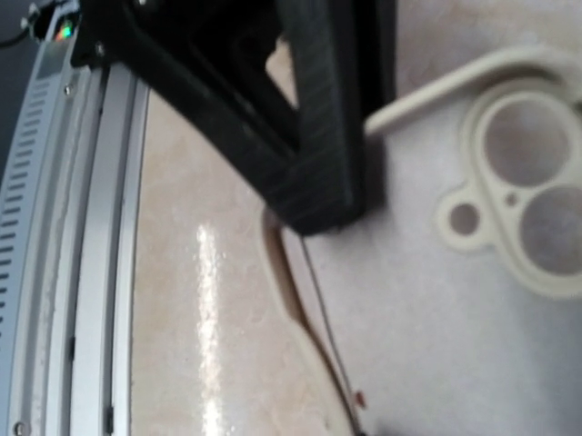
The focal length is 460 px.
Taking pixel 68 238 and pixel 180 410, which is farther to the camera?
pixel 68 238

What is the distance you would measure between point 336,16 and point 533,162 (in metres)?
0.043

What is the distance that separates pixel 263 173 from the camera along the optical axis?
0.299 feet

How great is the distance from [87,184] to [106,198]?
2.3 centimetres

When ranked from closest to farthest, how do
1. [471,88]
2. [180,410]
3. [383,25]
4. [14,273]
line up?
1. [471,88]
2. [383,25]
3. [180,410]
4. [14,273]

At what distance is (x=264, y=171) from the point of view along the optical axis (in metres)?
0.091

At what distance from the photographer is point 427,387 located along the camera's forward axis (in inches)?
3.50

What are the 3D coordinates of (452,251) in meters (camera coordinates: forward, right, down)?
(0.084, 0.031, 0.006)

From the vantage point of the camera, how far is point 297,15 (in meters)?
0.080

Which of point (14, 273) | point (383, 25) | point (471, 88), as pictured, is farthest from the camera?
point (14, 273)

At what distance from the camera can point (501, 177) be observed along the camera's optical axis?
0.250ft

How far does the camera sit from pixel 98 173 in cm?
33.4

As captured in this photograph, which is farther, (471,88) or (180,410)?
(180,410)

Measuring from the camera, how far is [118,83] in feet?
1.230

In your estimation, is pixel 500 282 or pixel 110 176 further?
pixel 110 176

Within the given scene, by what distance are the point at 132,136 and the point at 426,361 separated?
0.310 meters

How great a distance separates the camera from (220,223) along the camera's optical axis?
300mm

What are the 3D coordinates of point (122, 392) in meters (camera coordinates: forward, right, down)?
(0.260, -0.099, 0.105)

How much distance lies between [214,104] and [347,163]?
0.031m

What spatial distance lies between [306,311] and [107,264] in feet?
0.766

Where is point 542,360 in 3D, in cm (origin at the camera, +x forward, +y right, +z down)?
(7.7, 4.7, 2.6)

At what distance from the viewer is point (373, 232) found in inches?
3.61
